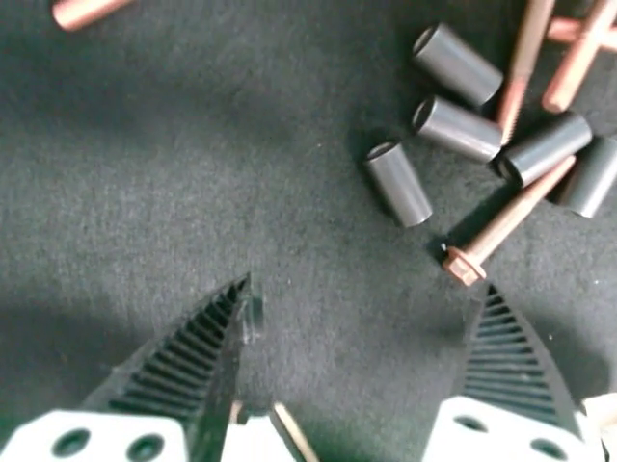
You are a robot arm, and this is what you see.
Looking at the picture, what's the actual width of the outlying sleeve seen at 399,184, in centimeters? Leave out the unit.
1.6
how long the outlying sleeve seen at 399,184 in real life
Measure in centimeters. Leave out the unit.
3.6
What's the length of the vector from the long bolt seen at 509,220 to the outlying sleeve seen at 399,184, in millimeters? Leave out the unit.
53
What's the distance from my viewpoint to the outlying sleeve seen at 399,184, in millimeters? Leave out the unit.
175
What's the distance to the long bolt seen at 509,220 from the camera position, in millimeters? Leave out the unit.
187
